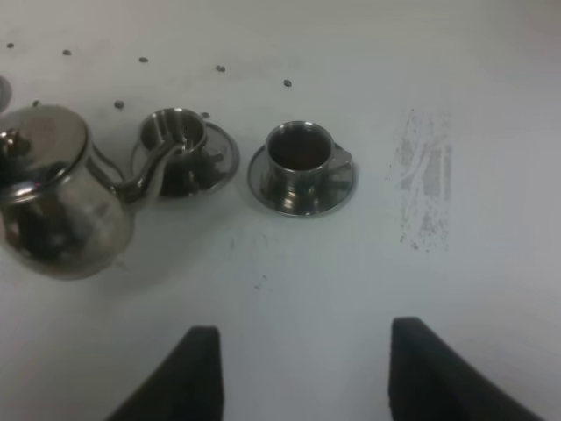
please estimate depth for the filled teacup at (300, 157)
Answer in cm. Around 44.9 cm.
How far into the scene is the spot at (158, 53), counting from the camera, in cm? Around 57.6 cm.
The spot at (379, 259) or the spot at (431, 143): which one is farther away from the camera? The spot at (431, 143) is deeper.
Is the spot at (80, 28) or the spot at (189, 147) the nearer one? The spot at (189, 147) is closer to the camera.
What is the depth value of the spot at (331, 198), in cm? Close to 44.3 cm.
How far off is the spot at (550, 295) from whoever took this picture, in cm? About 39.9 cm.
